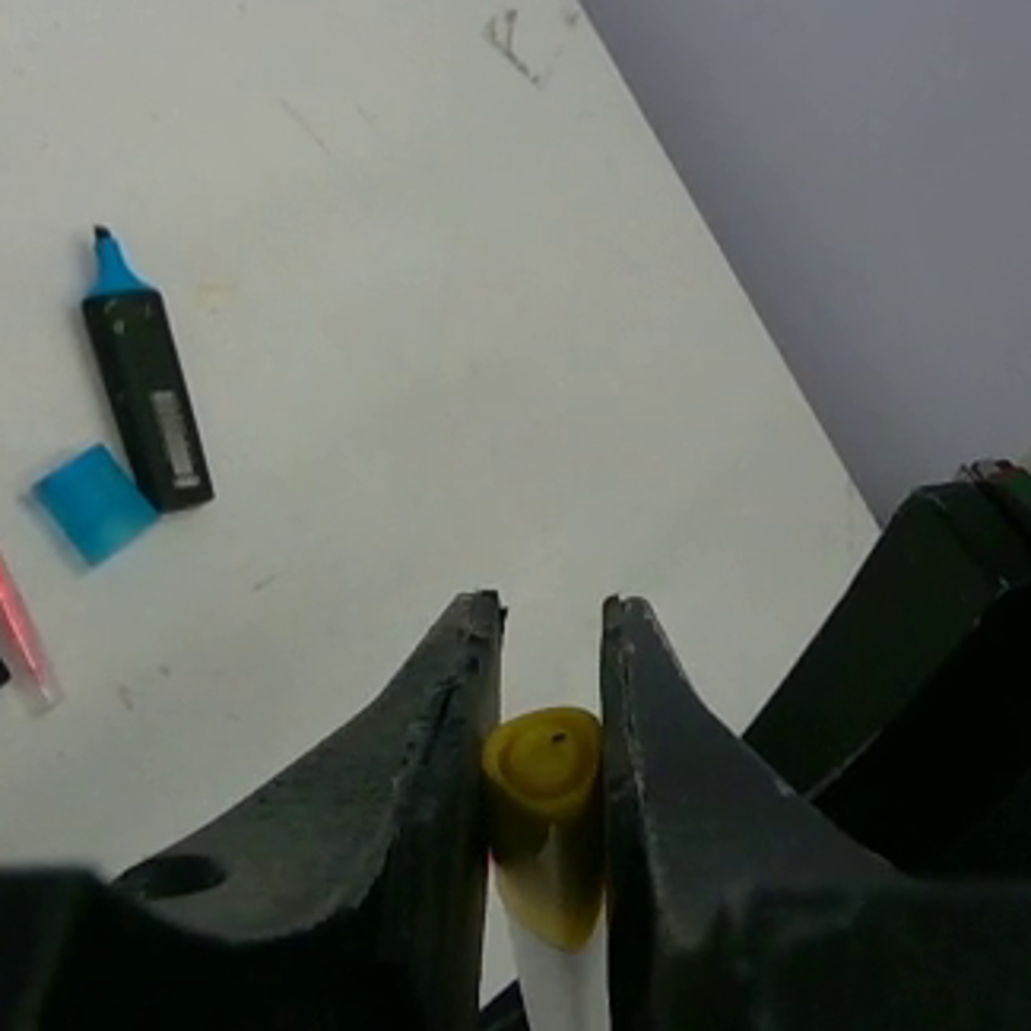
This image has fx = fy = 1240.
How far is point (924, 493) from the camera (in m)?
0.17
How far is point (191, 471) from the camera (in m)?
0.40
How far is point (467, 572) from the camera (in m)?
0.49
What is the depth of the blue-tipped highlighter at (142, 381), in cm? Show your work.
Physical span: about 10.1 cm
Endpoints: (99, 226), (179, 510)
Span in pixels = sqrt((179 - 99)^2 + (510 - 226)^2) = 295 px
Depth = focal length * physical span / span in pixels = 1240 * 10.1 / 295 = 42.5 cm
